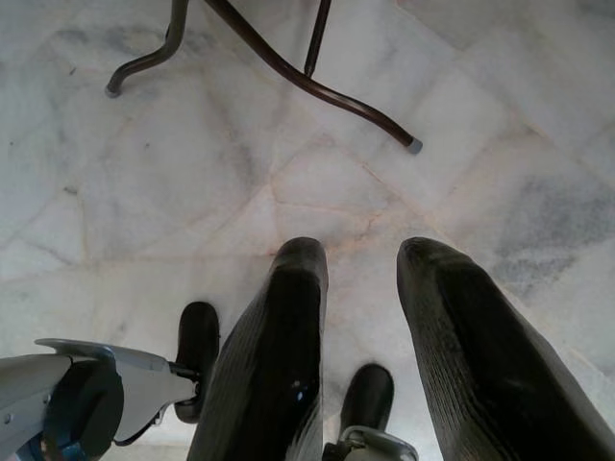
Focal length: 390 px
- Does pixel (433,76) sit beyond the 62 inches mark from the camera? Write 1 for yes and 0 for no.
- 0
- Does pixel (182,445) sit beyond the 10 inches mark from the camera? Write 1 for yes and 0 for no.
- 1
- Does pixel (563,301) sit beyond the 40 inches mark from the camera? Write 1 for yes and 0 for no.
- 0
- Does pixel (139,112) sit beyond the 20 inches mark from the camera? Write 1 for yes and 0 for no.
- 1
- Does pixel (226,63) sit beyond the 14 inches mark from the camera? Write 1 for yes and 0 for no.
- 1
- Does pixel (95,95) sit beyond the 80 inches mark from the camera? Write 1 for yes and 0 for no.
- 0
- Estimate the distance from the camera to pixel (233,150). Answer in inches. No need to be exact. Reply in plain English.
- Pixel (233,150) sits about 30 inches away.
